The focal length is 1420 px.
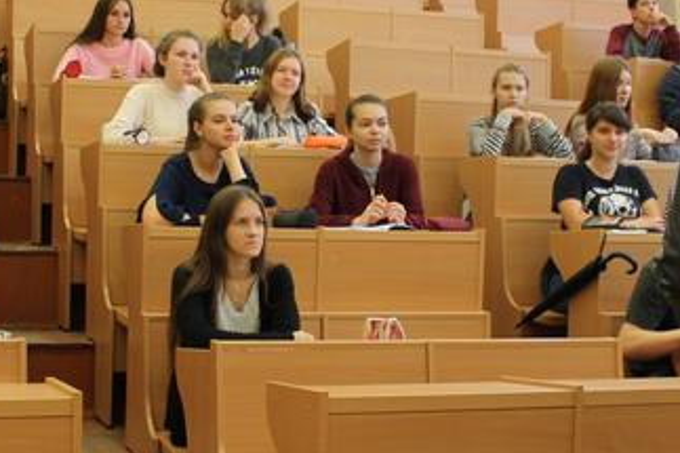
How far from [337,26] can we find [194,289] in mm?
3039

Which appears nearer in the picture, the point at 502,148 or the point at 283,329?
the point at 283,329

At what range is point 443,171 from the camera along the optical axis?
4.66 m

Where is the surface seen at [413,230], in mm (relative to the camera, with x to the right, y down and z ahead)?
(189, 10, 3651)

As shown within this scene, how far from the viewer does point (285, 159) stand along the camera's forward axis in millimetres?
4209

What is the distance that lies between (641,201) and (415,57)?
4.70 feet

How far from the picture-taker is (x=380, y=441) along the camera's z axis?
2.21m

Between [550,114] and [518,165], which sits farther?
[550,114]

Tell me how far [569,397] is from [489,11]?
4.55 meters

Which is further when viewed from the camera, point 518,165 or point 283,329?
point 518,165

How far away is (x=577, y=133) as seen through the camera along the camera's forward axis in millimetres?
4690

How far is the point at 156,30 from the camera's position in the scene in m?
5.53

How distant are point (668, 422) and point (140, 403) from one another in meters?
1.29

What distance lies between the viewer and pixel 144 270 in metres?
3.31

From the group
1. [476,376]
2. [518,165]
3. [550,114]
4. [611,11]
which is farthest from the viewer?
[611,11]

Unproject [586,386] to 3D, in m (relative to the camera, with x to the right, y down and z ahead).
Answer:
(0.41, 0.27, 2.37)

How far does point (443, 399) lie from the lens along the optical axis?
2256 mm

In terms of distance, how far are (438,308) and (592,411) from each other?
4.36 feet

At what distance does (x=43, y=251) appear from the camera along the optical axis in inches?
163

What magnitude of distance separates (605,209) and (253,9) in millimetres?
1595

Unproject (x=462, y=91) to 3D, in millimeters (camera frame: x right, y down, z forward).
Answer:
(472, -522, 5471)

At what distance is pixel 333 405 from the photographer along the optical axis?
2.17 meters

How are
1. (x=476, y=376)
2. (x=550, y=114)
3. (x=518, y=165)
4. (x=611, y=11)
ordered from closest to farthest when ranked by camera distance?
(x=476, y=376) < (x=518, y=165) < (x=550, y=114) < (x=611, y=11)
